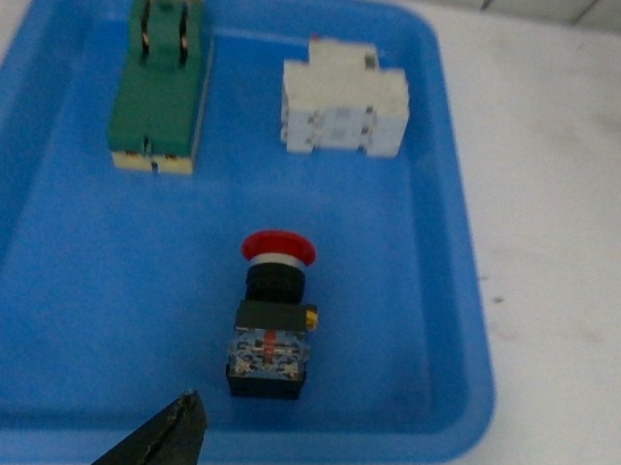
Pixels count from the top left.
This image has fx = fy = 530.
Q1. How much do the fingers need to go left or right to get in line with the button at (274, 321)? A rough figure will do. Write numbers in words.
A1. left by five centimetres

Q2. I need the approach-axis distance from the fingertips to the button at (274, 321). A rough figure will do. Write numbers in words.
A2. twelve centimetres

